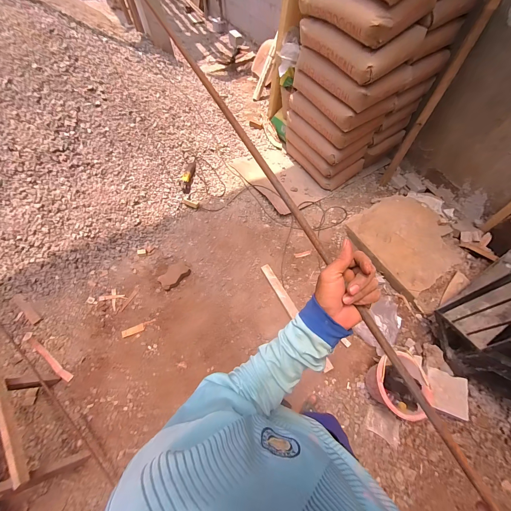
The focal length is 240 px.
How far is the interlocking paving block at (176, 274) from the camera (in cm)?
166.7
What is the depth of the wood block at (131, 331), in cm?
149.6
